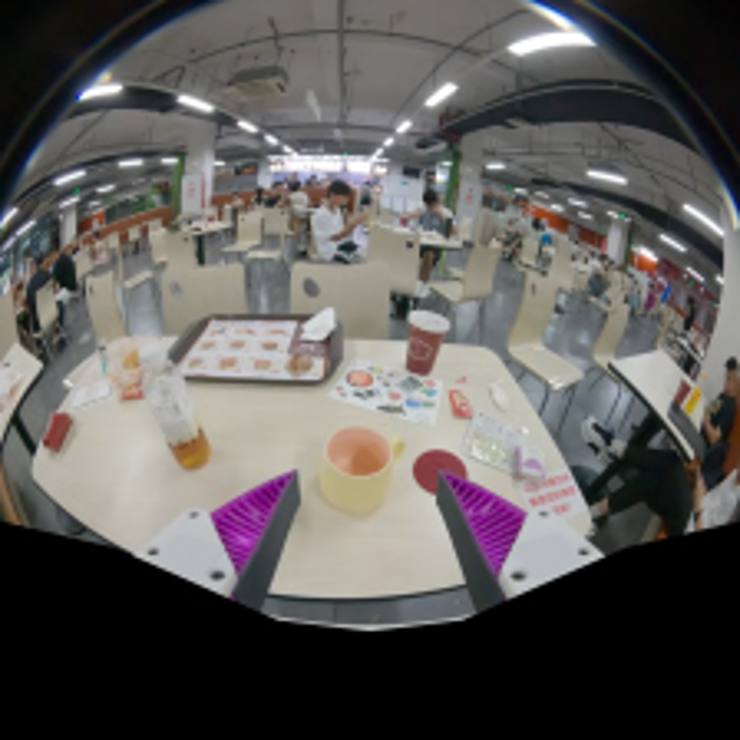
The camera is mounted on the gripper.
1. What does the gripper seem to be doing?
Probably reaching for or placing the yellow cup.
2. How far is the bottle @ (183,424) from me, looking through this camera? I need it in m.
0.33
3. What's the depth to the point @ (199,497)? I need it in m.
0.34
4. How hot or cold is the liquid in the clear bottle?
Can't tell from a photo.
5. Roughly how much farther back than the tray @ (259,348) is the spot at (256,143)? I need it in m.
4.63
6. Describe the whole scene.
A gripper with purple-lined fingers reaches over a pale table in a large, busy canteen. On the table are a yellow cup, a clear bottle with some amber liquid, a dark red paper cup, a tray with a printed liner, a sheet of stickers or pictures and other small items. Behind it are rows of cream chairs and tables, with people seated here and there under long ceiling lights.
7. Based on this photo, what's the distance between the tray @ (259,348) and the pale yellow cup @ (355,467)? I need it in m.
0.39
